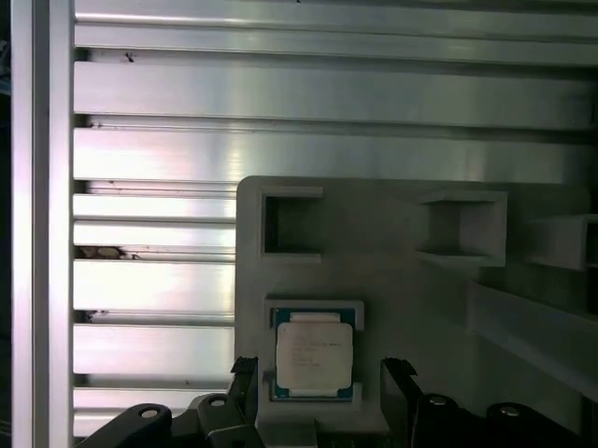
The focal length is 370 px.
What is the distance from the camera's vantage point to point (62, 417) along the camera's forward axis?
22.5 centimetres

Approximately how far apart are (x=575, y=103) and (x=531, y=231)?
0.283 ft

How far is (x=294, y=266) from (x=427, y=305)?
84mm

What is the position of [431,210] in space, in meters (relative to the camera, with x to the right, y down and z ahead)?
(0.079, -0.011, 0.221)

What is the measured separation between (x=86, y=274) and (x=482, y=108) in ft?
0.863

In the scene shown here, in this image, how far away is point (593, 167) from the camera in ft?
0.746

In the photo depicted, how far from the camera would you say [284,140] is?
0.731 ft

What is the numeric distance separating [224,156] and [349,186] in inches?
3.04

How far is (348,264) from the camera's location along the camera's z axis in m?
0.221

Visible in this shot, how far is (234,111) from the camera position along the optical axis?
22.2cm

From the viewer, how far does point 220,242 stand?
225 millimetres

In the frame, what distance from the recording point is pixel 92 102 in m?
0.219

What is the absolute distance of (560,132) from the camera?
0.228 m

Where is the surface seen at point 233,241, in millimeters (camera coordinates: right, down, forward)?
(-40, 8, 225)

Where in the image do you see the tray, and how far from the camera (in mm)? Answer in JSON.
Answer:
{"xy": [375, 243], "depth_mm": 221}

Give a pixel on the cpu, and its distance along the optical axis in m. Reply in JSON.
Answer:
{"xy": [313, 355], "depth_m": 0.207}
